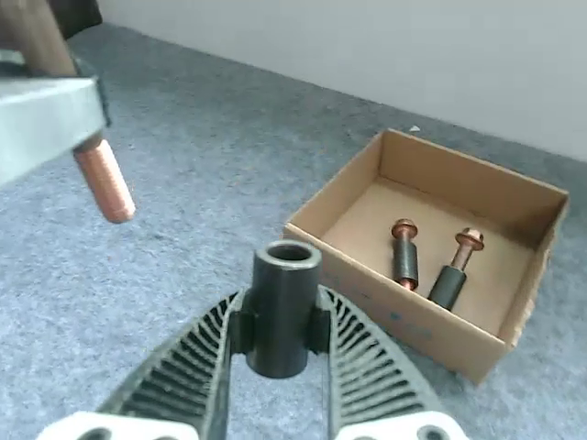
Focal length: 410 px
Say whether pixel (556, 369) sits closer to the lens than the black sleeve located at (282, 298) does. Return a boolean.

False

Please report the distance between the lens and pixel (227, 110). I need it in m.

Maybe 0.487 m.

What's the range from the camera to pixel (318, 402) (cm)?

25.0 cm or so.

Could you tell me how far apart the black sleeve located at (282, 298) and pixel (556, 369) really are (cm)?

Somewhere around 24.0 cm.

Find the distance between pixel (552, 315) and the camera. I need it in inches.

I'd say 11.4 in.

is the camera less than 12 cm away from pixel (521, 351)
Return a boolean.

False

